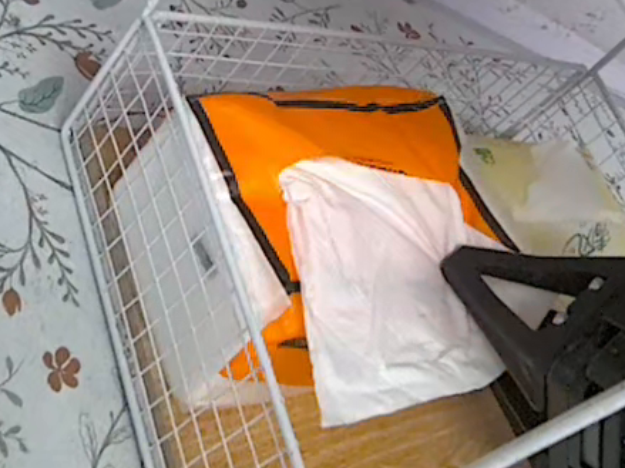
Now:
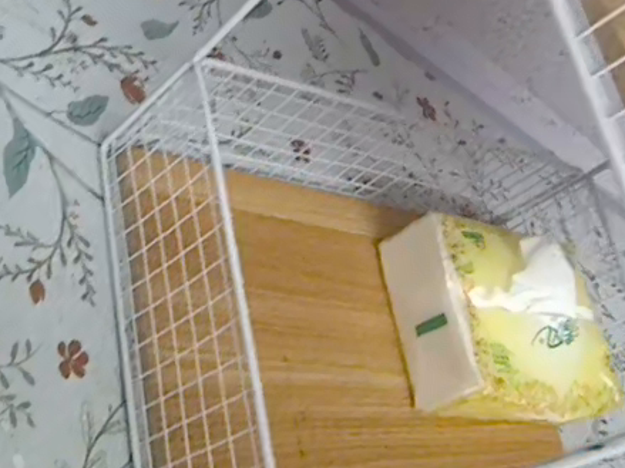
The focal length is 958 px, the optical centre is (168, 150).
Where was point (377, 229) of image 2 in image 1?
hidden
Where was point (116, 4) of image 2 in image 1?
out of view
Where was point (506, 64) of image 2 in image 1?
out of view
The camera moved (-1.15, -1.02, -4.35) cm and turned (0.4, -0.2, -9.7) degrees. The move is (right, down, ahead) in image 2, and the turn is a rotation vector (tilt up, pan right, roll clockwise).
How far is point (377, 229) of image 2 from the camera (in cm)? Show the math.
Match in image 1: hidden, so can't triangulate
Estimated depth ≈ 55.3 cm
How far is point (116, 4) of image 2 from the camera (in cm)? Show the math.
Match in image 1: out of view, so can't triangulate
Estimated depth ≈ 53.0 cm
